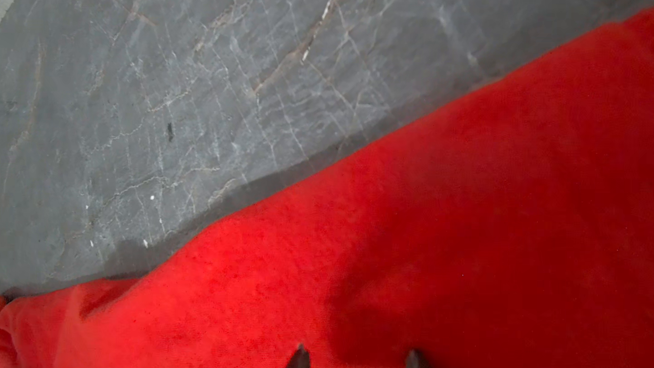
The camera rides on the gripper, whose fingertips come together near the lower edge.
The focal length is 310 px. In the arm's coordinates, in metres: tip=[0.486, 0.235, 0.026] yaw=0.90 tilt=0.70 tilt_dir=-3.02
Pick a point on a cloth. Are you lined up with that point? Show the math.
Cloth: pixel (554, 199)
Spot straight below the gripper: (366, 354)
Offset right in the picture ~ 0.053 m
Offset up in the picture ~ 0.048 m
Picture right, in the arm's axes = (cos(yaw), sin(yaw)) = (cos(0.90), sin(0.90)) = (0.622, 0.783)
Picture up, in the arm's axes = (-sin(yaw), cos(yaw)) = (-0.783, 0.622)
Move = offset right * picture right + offset up * picture up = 0.053 * (0.622, 0.783) + 0.048 * (-0.783, 0.622) = (-0.005, 0.071) m
New position = tip + move = (0.486, 0.235) + (-0.005, 0.071) = (0.481, 0.306) m
Distance to move = sqrt((-0.005)**2 + 0.071**2) = 0.071 m
Lined up (within 0.02 m)? 0.071 >= 0.02, so no
